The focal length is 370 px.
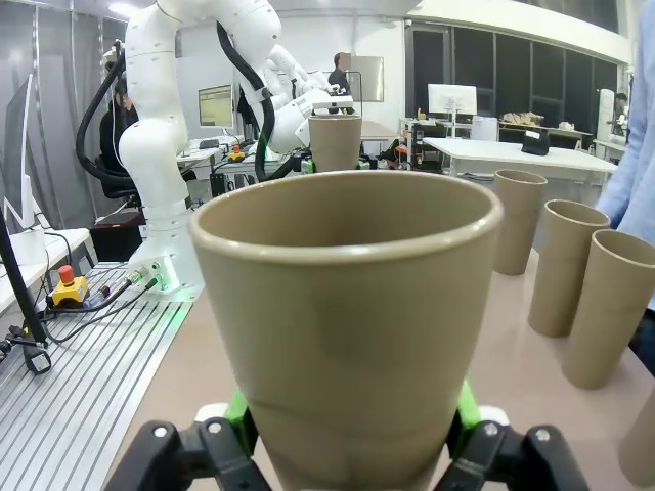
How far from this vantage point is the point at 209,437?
0.089 metres

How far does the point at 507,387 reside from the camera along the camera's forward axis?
341 mm

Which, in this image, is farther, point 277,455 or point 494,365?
point 494,365

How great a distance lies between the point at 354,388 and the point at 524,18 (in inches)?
251.91

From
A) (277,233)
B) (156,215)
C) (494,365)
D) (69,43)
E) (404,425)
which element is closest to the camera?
(404,425)

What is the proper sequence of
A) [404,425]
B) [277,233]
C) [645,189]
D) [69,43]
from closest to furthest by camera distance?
[404,425] → [277,233] → [645,189] → [69,43]

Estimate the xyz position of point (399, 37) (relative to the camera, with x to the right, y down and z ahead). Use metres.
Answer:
(1.086, -3.336, 4.894)

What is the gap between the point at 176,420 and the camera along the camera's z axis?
1.061 feet

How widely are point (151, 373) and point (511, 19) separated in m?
6.255

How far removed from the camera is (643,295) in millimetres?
243

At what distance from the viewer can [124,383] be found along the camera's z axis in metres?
0.549

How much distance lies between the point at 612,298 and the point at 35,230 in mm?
1122

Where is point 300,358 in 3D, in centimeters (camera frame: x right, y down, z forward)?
(-0.5, 1.9, 6.8)

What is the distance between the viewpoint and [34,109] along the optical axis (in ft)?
8.055

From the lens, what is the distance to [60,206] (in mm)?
3093

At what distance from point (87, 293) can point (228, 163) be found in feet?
5.423

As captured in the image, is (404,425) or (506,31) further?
(506,31)

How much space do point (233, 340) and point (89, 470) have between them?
1.724 feet

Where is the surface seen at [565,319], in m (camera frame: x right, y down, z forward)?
(0.290, 0.078, 0.383)

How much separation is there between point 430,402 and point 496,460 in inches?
1.41

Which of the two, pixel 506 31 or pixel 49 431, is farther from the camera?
pixel 506 31

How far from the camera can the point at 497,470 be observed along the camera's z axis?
87mm

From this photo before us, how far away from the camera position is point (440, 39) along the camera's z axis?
490.8 centimetres
